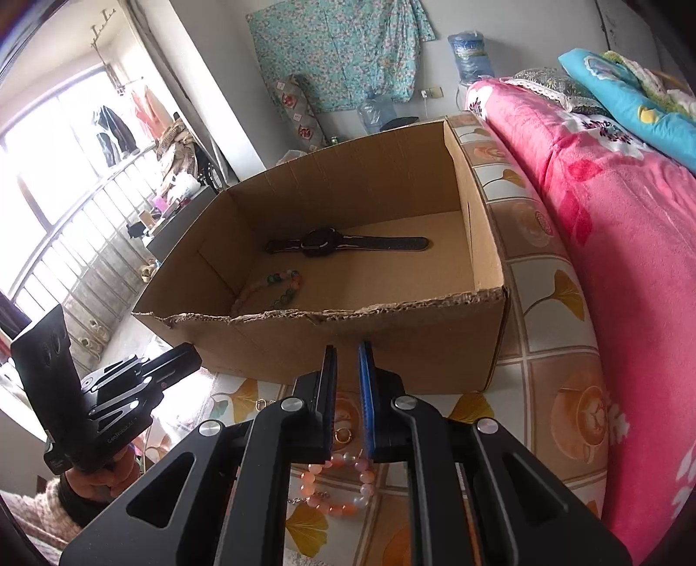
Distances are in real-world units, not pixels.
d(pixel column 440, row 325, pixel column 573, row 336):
5.8 in.
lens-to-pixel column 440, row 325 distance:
3.9 in.
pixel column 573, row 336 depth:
5.8 in.
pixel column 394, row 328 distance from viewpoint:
4.3 in.
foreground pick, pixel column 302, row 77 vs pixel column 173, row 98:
Pixel column 173, row 98.
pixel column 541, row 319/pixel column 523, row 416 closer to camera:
Pixel column 523, row 416.
